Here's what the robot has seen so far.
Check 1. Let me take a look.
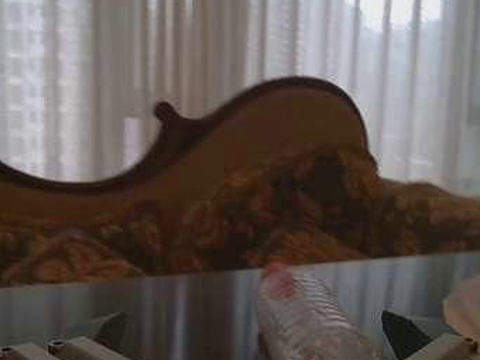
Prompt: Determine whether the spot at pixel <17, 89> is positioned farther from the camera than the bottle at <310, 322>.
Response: yes

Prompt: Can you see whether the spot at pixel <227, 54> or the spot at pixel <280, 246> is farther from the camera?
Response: spot at pixel <227, 54>

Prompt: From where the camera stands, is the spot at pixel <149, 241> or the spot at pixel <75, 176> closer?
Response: spot at pixel <149, 241>

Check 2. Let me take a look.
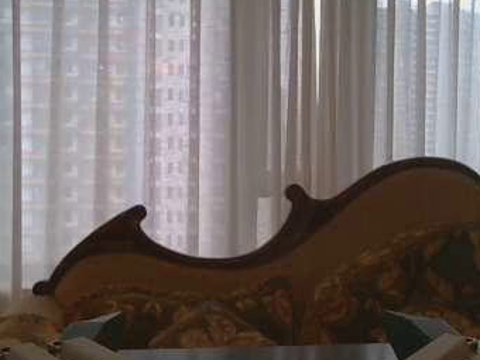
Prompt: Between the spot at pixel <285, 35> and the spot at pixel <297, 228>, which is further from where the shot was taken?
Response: spot at pixel <285, 35>

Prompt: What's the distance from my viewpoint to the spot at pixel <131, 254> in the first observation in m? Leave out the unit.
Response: 1.56

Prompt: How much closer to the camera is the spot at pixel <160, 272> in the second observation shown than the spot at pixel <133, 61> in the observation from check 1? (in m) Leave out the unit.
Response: 0.50

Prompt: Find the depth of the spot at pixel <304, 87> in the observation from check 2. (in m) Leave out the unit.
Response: 2.59

